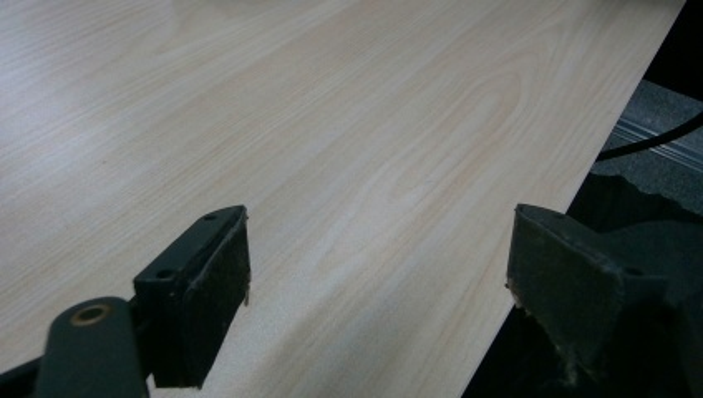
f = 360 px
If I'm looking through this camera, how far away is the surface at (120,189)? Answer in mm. 164
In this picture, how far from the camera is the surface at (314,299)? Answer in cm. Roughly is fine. 14
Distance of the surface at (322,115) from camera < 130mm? no
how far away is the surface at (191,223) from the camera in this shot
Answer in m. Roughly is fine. 0.15
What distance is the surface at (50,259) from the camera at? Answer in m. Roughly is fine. 0.14
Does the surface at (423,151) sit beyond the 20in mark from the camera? no
